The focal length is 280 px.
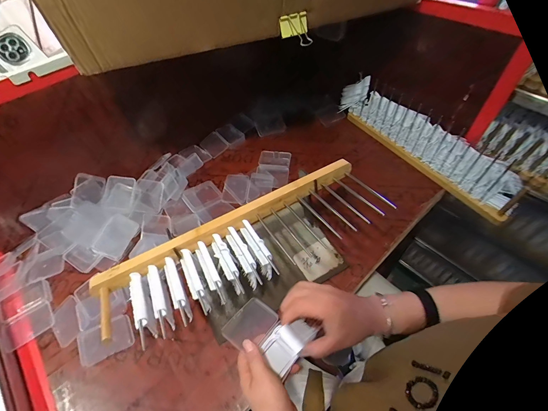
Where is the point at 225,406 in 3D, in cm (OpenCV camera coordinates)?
(-7.8, 32.7, 44.8)

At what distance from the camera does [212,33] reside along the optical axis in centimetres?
45.4

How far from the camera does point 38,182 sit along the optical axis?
23.23 inches

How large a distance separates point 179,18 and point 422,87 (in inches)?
24.33

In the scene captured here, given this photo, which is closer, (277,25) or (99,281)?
(99,281)

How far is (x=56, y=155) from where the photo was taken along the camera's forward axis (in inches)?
23.03

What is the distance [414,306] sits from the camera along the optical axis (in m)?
0.401

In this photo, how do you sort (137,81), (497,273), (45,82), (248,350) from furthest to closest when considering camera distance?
1. (497,273)
2. (137,81)
3. (45,82)
4. (248,350)

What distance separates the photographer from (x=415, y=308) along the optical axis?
0.399m

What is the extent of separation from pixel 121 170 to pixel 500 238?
111.1 centimetres

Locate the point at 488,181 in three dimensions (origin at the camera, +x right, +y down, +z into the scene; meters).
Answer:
(0.458, -0.050, 0.588)

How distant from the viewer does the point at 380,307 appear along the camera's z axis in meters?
0.402

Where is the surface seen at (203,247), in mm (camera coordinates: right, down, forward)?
(-120, 70, 465)

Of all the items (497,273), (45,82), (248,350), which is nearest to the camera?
(248,350)

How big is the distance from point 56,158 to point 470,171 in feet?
2.967

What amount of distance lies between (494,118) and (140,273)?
861mm

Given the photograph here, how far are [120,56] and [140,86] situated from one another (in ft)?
1.410

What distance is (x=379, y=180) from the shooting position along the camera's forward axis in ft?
2.265

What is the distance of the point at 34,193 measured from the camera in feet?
1.968

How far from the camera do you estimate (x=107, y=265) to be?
1.997ft

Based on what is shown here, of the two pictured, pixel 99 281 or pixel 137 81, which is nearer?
pixel 99 281

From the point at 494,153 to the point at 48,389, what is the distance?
3.631 ft

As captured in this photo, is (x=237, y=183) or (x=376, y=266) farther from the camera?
(x=237, y=183)
